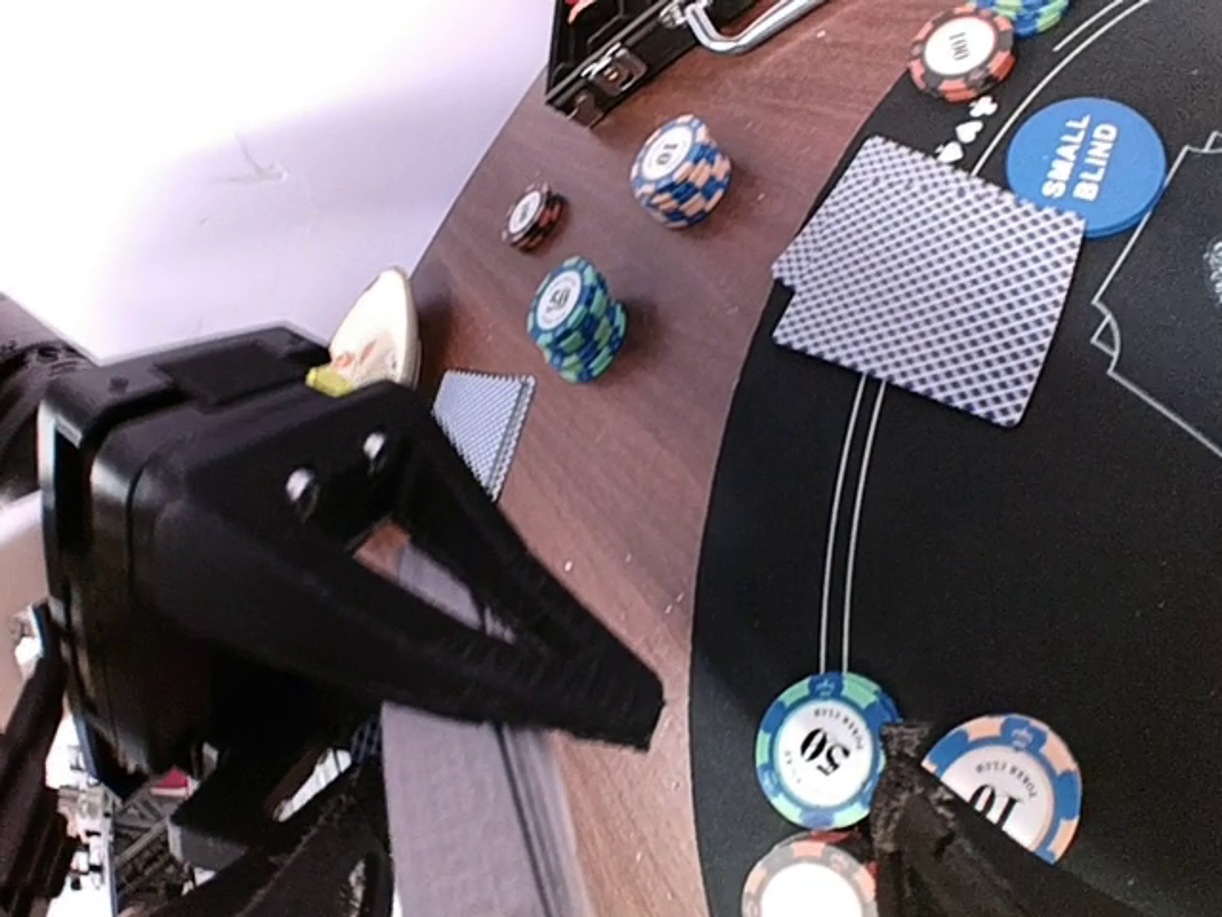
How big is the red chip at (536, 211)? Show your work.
Actual size ≈ 3.7 cm
Edge pixels: (515, 246), (551, 189)
Apparent size = sqrt((551 - 515)^2 + (246 - 189)^2) = 67 px
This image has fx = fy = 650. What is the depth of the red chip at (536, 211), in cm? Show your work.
Distance = focal length * actual size / apparent size = 650 * 3.7 / 67 = 35.9 cm
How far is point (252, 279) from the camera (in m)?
0.481
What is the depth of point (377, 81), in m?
0.433
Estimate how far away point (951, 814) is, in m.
0.069
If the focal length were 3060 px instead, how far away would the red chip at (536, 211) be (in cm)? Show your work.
Distance = focal length * actual size / apparent size = 3060 * 3.7 / 67 = 169.0 cm
